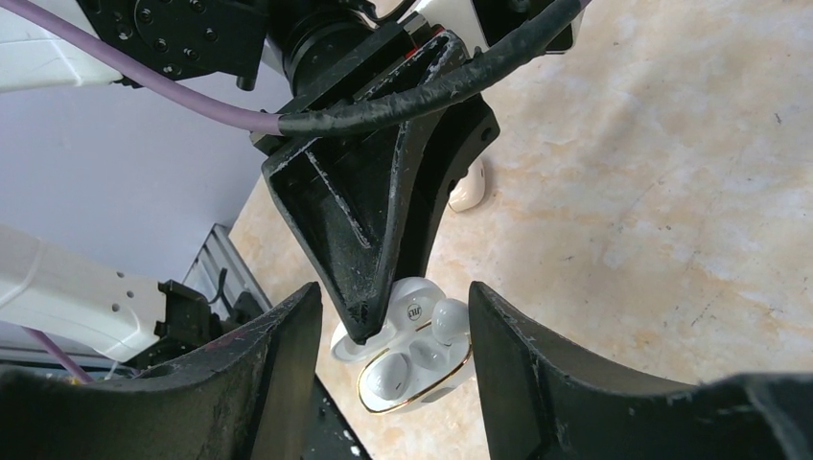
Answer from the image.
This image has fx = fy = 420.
Lateral shift needed to align the end effector with the white earbud at 450,315? No need to be exact. Reply in plain English.
0.02 m right to line up with the white earbud at 450,315.
Which side would I find the charging case at 438,363 on relative to my fingers, left or right? Tell me briefly.
From what I can see, right.
distance camera the white earbud at 450,315
No need to be exact. Answer in a sentence.
The white earbud at 450,315 sits about 0.15 m away.
